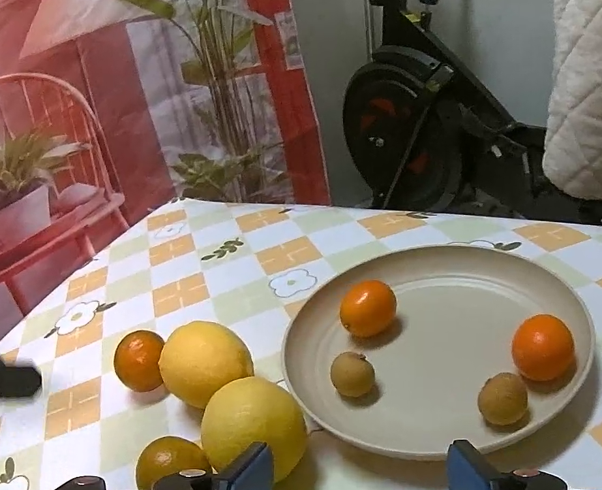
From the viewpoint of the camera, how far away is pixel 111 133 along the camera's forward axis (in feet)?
3.12

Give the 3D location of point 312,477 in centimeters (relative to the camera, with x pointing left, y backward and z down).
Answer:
(-0.4, -24.3, 12.5)

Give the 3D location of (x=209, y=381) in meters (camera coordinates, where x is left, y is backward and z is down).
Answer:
(0.056, -0.281, 0.080)

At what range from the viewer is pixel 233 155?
1122 mm

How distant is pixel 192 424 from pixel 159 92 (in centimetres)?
84.7

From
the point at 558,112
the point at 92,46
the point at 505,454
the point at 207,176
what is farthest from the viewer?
the point at 207,176

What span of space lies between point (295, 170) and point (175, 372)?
0.96 meters

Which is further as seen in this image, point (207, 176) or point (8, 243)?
point (207, 176)

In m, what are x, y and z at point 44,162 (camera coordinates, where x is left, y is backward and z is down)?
(0.520, -0.883, -0.186)

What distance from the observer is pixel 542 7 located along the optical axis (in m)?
1.06

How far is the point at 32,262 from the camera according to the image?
0.92 meters

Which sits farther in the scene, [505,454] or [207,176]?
[207,176]

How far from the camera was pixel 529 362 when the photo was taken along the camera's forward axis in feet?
0.80

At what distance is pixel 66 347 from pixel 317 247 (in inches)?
10.39

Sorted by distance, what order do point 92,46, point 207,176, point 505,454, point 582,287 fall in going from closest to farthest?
point 505,454, point 582,287, point 92,46, point 207,176

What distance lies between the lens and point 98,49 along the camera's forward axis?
877 mm

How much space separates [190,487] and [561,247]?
390mm

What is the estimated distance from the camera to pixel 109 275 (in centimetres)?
54.0

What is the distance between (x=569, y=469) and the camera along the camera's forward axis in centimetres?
20.2

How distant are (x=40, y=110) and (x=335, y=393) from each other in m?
0.86

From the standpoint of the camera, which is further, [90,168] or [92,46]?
[90,168]

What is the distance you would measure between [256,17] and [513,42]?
2.284 feet

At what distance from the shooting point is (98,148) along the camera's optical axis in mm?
944
